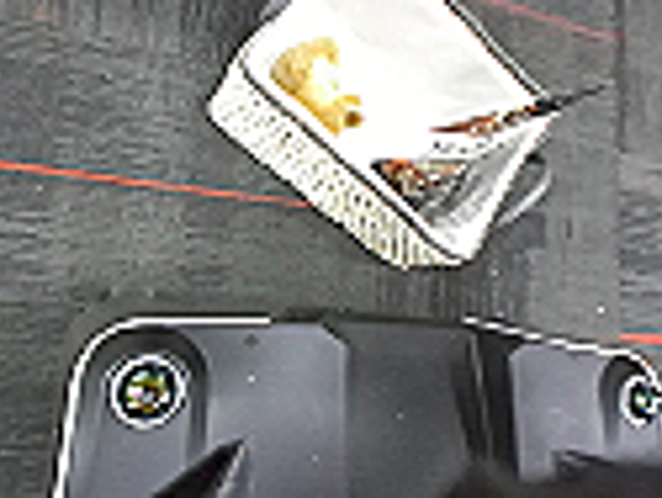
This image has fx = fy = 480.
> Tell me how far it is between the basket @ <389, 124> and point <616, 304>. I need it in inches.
I get 23.9 inches.
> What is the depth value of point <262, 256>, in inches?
It's roughly 27.4 inches from the lens.
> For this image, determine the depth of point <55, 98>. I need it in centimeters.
The depth is 60.4 centimeters.
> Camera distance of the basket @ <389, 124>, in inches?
30.3 inches from the camera.
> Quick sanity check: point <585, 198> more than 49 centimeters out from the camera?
yes
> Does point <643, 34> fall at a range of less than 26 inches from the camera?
no
